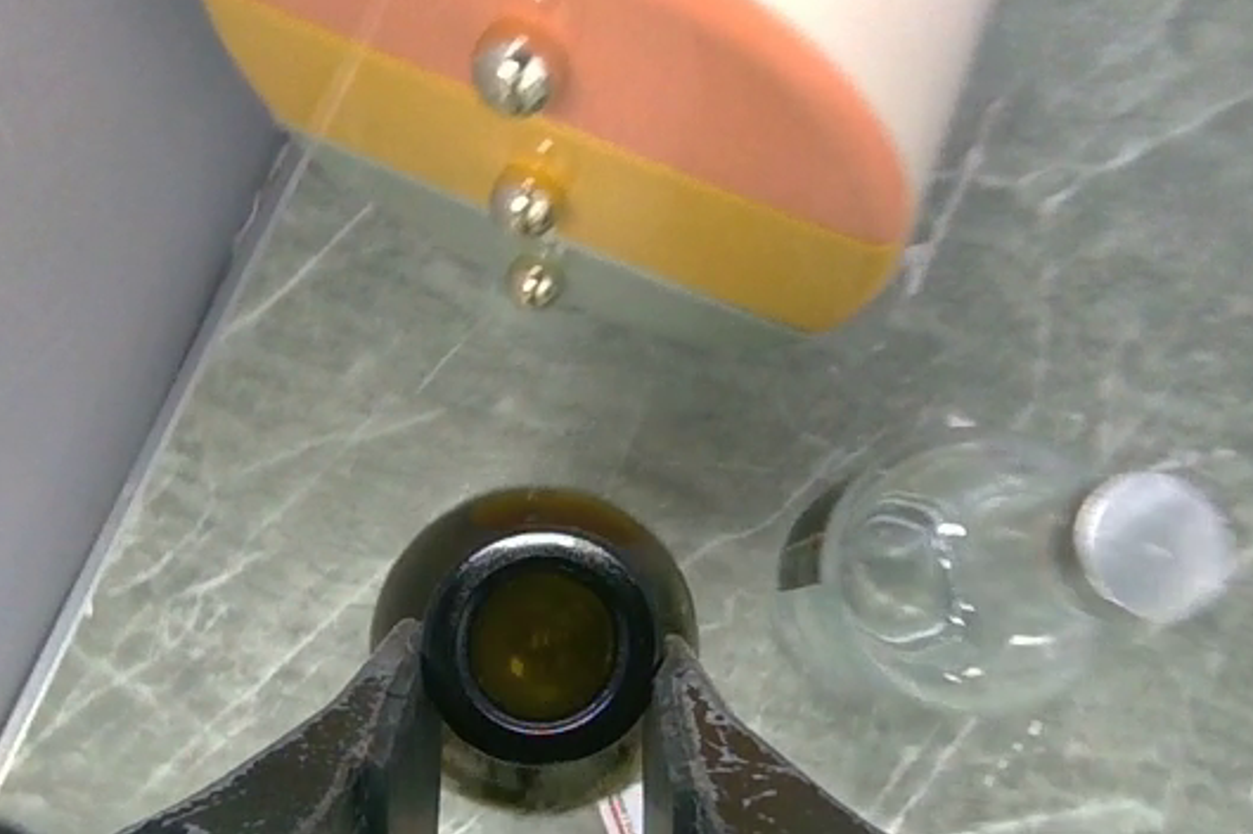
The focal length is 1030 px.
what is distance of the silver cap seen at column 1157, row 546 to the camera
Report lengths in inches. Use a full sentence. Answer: The silver cap seen at column 1157, row 546 lies at roughly 9 in from the camera.
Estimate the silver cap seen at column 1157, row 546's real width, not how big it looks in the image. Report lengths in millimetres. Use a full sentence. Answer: The silver cap seen at column 1157, row 546 measures 35 mm across.
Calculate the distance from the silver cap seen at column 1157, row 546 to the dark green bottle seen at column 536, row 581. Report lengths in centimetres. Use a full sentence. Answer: The distance from the silver cap seen at column 1157, row 546 to the dark green bottle seen at column 536, row 581 is 15 cm.
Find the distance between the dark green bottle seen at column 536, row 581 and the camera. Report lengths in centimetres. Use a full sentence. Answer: Looking through the camera, the dark green bottle seen at column 536, row 581 is about 14 cm away.
